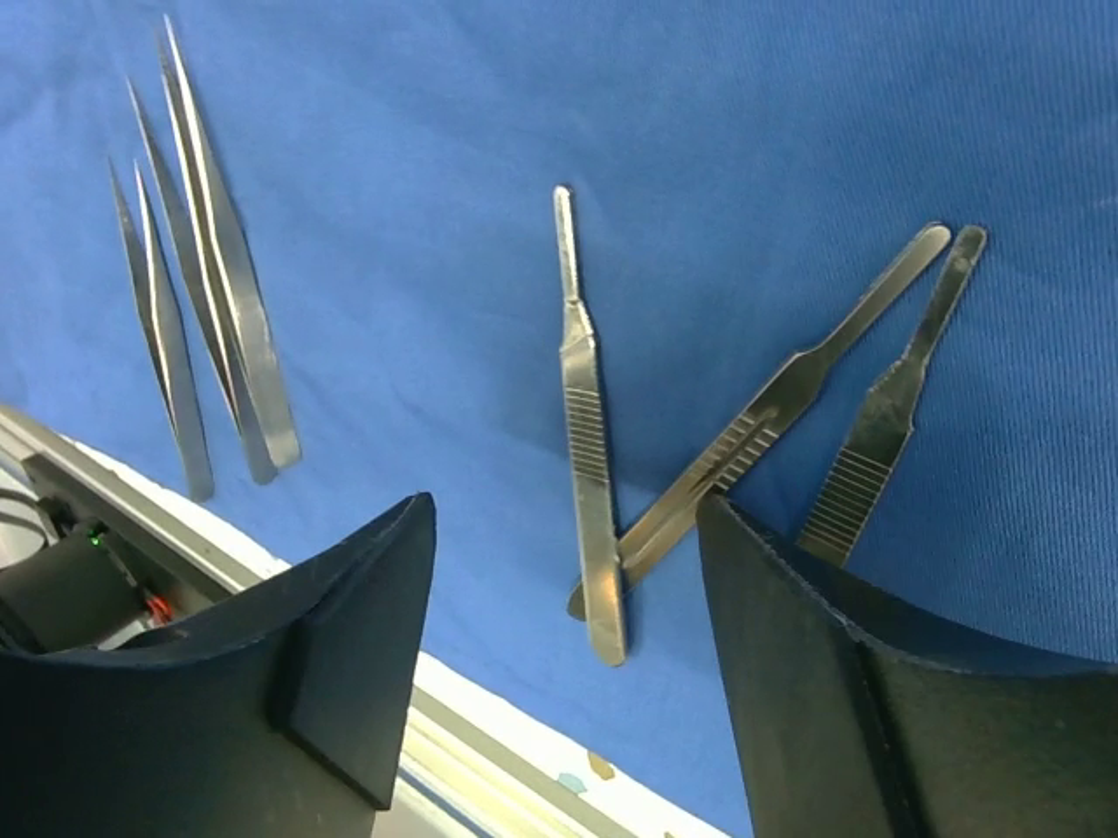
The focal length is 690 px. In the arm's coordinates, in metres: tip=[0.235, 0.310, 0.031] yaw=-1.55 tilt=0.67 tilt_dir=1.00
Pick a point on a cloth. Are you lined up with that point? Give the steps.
Cloth: pixel (755, 152)
Spot straight below the gripper: (601, 481)
Gap right in the image ≈ 0.029 m
Gap up in the image ≈ 0.074 m
Image right, in the arm's axes = (cos(yaw), sin(yaw)) = (cos(-1.55), sin(-1.55)) = (0.021, -1.000)
Image up, in the arm's axes = (-sin(yaw), cos(yaw)) = (1.000, 0.021)
Move = gap right × image right + gap up × image up = 0.029 × (0.021, -1.000) + 0.074 × (1.000, 0.021) = (0.075, -0.027) m
Target = tip + move = (0.235, 0.310) + (0.075, -0.027) = (0.310, 0.283) m
Length of the move = √(0.075² + (-0.027)²) = 0.080 m
Lined up (within 0.02 m)? 0.080 ≥ 0.02, so no
